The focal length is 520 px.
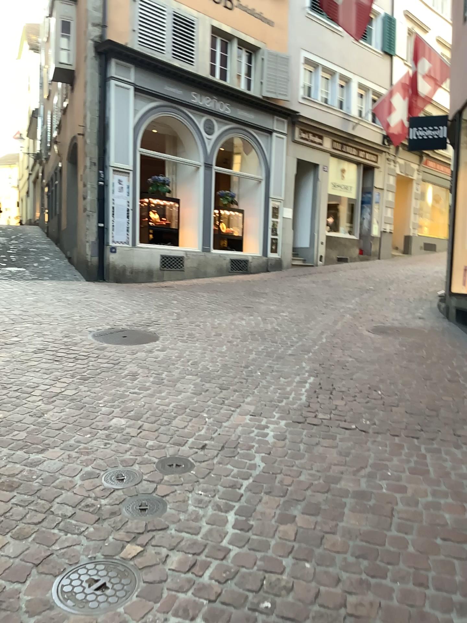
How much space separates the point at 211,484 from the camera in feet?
8.29

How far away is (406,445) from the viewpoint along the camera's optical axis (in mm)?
2955

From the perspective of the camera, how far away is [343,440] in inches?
119

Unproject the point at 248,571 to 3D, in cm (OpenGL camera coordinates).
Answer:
(6, -98, -190)

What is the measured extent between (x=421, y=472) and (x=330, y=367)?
1983mm

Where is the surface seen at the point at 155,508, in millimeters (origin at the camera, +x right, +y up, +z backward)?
(-343, -909, -2307)

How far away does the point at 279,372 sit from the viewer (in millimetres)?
4457

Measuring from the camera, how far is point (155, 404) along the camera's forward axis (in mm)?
3564

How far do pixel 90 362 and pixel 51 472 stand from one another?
6.07ft

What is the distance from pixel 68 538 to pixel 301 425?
163cm

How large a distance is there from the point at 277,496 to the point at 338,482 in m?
0.34

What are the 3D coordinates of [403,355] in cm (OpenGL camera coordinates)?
(164, -48, -496)

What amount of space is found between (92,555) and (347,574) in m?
0.96

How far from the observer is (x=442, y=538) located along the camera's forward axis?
6.88 feet

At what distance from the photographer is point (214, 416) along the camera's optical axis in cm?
342

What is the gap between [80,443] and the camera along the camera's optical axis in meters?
2.89

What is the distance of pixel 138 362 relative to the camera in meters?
4.47
